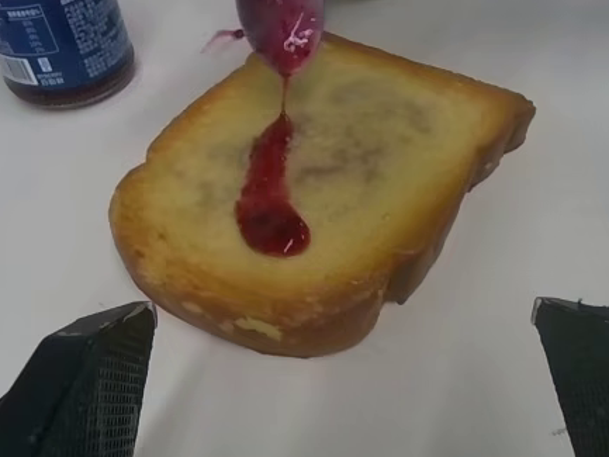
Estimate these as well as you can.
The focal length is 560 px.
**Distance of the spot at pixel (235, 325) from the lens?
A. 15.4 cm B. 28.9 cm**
A.

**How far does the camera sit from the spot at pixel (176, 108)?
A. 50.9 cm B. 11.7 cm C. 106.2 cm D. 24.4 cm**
D.

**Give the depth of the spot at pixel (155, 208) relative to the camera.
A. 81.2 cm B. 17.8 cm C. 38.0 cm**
B.

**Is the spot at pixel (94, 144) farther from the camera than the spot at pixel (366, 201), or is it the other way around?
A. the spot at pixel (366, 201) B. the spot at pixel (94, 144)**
B.

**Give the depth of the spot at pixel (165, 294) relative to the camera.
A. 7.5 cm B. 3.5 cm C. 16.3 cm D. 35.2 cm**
C.

